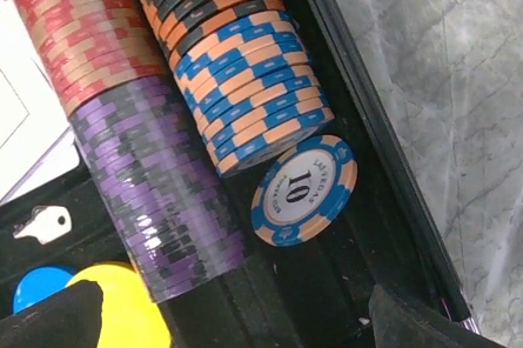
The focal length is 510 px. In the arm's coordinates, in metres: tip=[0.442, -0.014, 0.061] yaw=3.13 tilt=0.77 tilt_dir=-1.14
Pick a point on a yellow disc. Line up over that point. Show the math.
Yellow disc: at (135, 336)
Where the gripper would land: (267, 269)
Error right in the picture: about -0.057 m
Error up in the picture: about -0.035 m
Picture right, in the arm's axes = (cos(yaw), sin(yaw)) = (cos(3.13), sin(3.13)) = (-1.000, 0.012)
Picture up, in the arm's axes = (-sin(yaw), cos(yaw)) = (-0.012, -1.000)
Move = error right * picture right + error up * picture up = -0.057 * (-1.000, 0.012) + (-0.035) * (-0.012, -1.000) = (0.057, 0.034) m
New position = tip + move = (0.442, -0.014) + (0.057, 0.034) = (0.499, 0.020) m
Distance to move = sqrt(0.057^2 + 0.034^2) = 0.066 m
Lined up before moving (within 0.02 m)? 0.066 >= 0.02, so no
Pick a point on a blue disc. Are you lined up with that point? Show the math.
Blue disc: at (48, 278)
Where the gripper would land: (267, 269)
Error right in the picture: about -0.106 m
Error up in the picture: about -0.017 m
Picture right, in the arm's axes = (cos(yaw), sin(yaw)) = (cos(3.13), sin(3.13)) = (-1.000, 0.012)
Picture up, in the arm's axes = (-sin(yaw), cos(yaw)) = (-0.012, -1.000)
Move = error right * picture right + error up * picture up = -0.106 * (-1.000, 0.012) + (-0.017) * (-0.012, -1.000) = (0.106, 0.016) m
New position = tip + move = (0.442, -0.014) + (0.106, 0.016) = (0.548, 0.002) m
Distance to move = sqrt(0.106^2 + 0.016^2) = 0.107 m
Lined up (within 0.02 m)? 0.107 >= 0.02, so no
